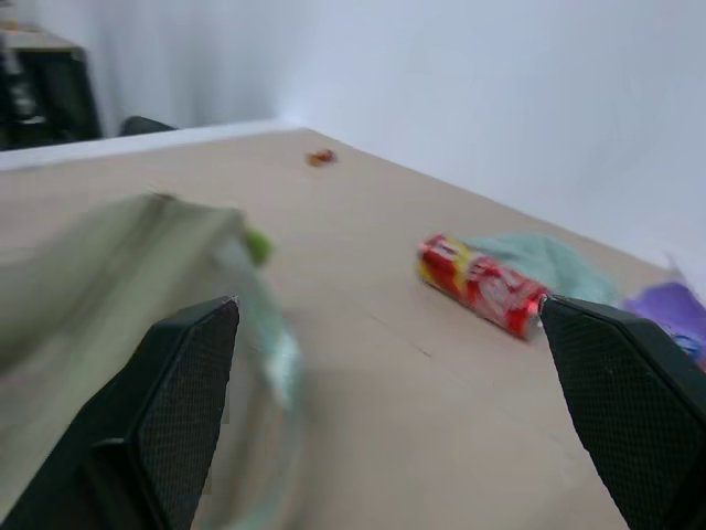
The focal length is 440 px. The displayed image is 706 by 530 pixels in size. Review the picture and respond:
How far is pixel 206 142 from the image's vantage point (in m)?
0.882

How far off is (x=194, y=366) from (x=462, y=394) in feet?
1.072

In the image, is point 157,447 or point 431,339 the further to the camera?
point 431,339

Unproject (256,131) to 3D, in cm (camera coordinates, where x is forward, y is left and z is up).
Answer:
(96.7, 20.6, 29.0)

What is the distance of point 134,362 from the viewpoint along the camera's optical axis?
0.069m

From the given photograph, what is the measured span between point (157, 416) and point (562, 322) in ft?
0.260

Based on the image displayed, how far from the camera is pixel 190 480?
0.072 metres

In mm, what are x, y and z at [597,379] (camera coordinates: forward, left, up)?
(79, -45, -21)

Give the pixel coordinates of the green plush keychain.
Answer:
(258, 244)

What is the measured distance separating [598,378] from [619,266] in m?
0.585

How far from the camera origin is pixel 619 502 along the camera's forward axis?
0.074 m

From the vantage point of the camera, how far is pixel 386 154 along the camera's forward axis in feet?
2.847

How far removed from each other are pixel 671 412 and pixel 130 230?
264 millimetres

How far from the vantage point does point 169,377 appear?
6.6 cm

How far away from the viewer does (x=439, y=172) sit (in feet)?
2.594

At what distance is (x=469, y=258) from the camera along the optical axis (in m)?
0.457

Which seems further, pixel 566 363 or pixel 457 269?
pixel 457 269
